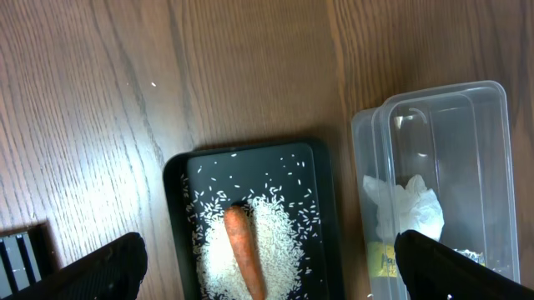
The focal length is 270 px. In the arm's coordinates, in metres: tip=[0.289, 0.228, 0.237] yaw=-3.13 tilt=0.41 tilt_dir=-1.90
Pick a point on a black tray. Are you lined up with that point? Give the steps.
Black tray: at (244, 162)
Spot straight below the gripper: (239, 162)
Error right in the picture ≈ 0.005 m
Error up in the picture ≈ 0.000 m
Picture right, in the arm's axes = (cos(yaw), sin(yaw)) = (cos(-3.13), sin(-3.13)) = (-1.000, -0.012)
Picture up, in the arm's axes = (-sin(yaw), cos(yaw)) = (0.012, -1.000)
Move = error right × picture right + error up × picture up = 0.005 × (-1.000, -0.012) + 0.000 × (0.012, -1.000) = (-0.005, 0.000) m
Target = tip + move = (0.289, 0.228) + (-0.005, 0.000) = (0.284, 0.228) m
Length of the move = √((-0.005)² + 0.000²) = 0.005 m
Lined up (within 0.02 m)? 0.005 < 0.02, so yes
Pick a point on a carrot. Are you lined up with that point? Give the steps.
Carrot: at (236, 223)
Spot straight below the gripper: (239, 162)
Error right in the picture ≈ -0.004 m
Error up in the picture ≈ -0.069 m
Picture right, in the arm's axes = (cos(yaw), sin(yaw)) = (cos(-3.13), sin(-3.13)) = (-1.000, -0.012)
Picture up, in the arm's axes = (-sin(yaw), cos(yaw)) = (0.012, -1.000)
Move = error right × picture right + error up × picture up = -0.004 × (-1.000, -0.012) + (-0.069) × (0.012, -1.000) = (0.003, 0.069) m
Target = tip + move = (0.289, 0.228) + (0.003, 0.069) = (0.292, 0.297) m
Length of the move = √(0.003² + 0.069²) = 0.069 m
Lined up (within 0.02 m)? 0.069 ≥ 0.02, so no
